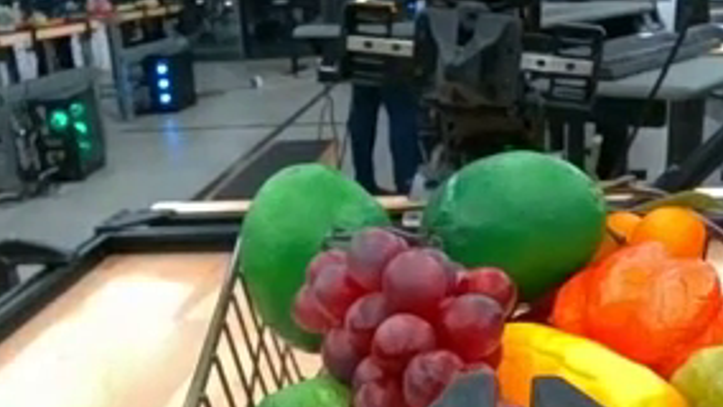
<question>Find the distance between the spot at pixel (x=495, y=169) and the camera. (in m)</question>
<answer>0.346 metres</answer>
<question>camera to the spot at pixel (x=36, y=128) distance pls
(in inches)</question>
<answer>172.0 inches</answer>
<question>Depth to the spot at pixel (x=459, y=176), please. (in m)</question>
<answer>0.353 metres</answer>
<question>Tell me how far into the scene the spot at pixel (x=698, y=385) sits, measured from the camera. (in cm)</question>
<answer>24.9 centimetres</answer>
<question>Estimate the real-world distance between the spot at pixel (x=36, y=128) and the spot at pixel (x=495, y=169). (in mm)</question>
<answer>4378 millimetres</answer>
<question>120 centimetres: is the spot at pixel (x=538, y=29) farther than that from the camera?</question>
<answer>no</answer>
